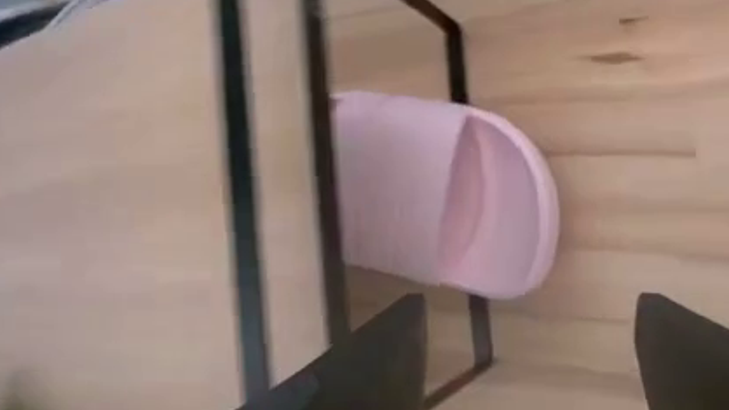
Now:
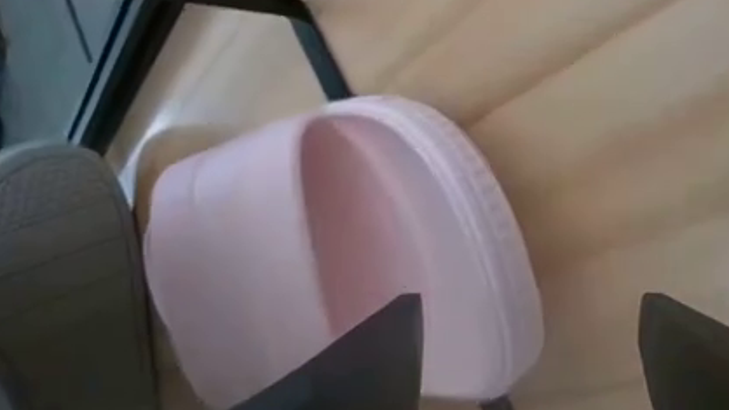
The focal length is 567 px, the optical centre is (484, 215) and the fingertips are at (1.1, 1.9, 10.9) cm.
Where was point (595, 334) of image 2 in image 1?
[566, 286]
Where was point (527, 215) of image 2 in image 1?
[561, 217]
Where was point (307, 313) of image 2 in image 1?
[434, 225]
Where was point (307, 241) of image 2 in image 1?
[447, 185]
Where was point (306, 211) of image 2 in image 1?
[452, 167]
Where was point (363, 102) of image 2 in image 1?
[500, 122]
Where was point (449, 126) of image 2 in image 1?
[539, 156]
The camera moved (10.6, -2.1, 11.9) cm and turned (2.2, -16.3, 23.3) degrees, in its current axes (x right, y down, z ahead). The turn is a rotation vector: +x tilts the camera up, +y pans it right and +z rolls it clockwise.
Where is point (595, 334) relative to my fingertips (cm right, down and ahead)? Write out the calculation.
In image 1: (566, 286)
Lens distortion: small
With the camera's turn undone = (566, 286) rotated by (-2.2, 16.3, -23.3) degrees = (768, 239)
Shift in x = 768 - 595 = 173 px
Pixels from centre = 768 - 484 = 284 px
Depth = (focal length × move right - pixels from centre × move ahead) / shift = (567 × 10.6 - 284 × 11.9) / 173 = (6010.2 - 3379.6) / 173 = 2630.6 / 173 = 15.2 cm
Right of the camera = (x - centre x) × depth / focal length = (595 - 484) × 15.2 / 567 = 3.0 cm
Down from the camera = (y - centre y) × depth / focal length = (334 - 215) × 15.2 / 567 = 3.2 cm
From the fingertips = (right, down, depth) - fingertips = (3.0, 3.2, 15.2) - (1.1, 1.9, 10.9) = (1.9, 1.3, 4.3) cm
Between the fingers? no
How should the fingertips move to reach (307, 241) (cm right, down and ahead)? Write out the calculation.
In image 1: (447, 185)
Lens distortion: small
With the camera's turn undone = (447, 185) rotated by (-2.2, 16.3, -23.3) degrees = (601, 190)
Shift in x = 601 - 307 = 294 px
Pixels from centre = 601 - 484 = 117 px
Depth = (focal length × move right - pixels from centre × move ahead) / shift = (567 × 10.6 - 117 × 11.9) / 294 = (6010.2 - 1392.3) / 294 = 4617.9 / 294 = 15.7 cm
Right of the camera = (x - centre x) × depth / focal length = (307 - 484) × 15.7 / 567 = -4.9 cm
Down from the camera = (y - centre y) × depth / focal length = (241 - 215) × 15.7 / 567 = 0.7 cm
From the fingertips = (right, down, depth) - fingertips = (-4.9, 0.7, 15.7) - (1.1, 1.9, 10.9) = (-6.0, -1.2, 4.8) cm
Between the fingers? no
